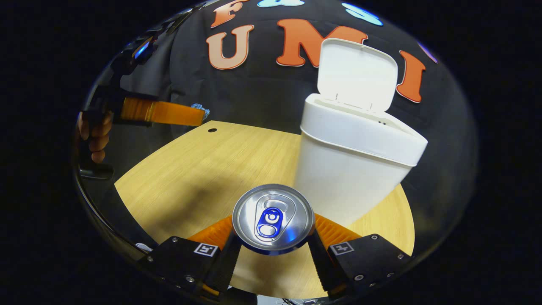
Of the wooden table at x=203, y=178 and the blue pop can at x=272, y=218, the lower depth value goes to the blue pop can.
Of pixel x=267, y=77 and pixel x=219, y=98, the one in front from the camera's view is pixel x=267, y=77.
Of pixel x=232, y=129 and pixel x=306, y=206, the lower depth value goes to pixel x=306, y=206.
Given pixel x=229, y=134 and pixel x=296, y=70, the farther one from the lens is pixel x=229, y=134.
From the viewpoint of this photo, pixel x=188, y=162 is forty-two centimetres away.
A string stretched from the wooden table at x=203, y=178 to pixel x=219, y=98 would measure fifty centimetres.
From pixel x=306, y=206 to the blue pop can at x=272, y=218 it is three centimetres.
